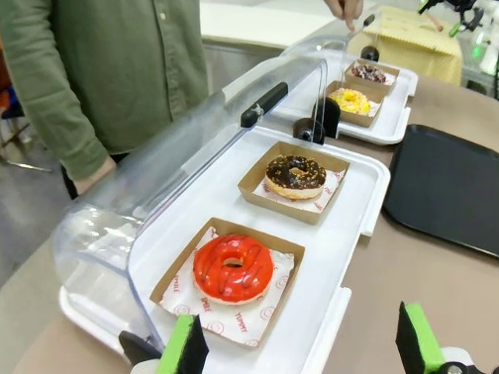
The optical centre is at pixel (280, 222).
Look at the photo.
camera frame is x right, y down, z forward. where is the donut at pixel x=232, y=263, in cm? Answer: (-5.6, 4.8, 40.9)
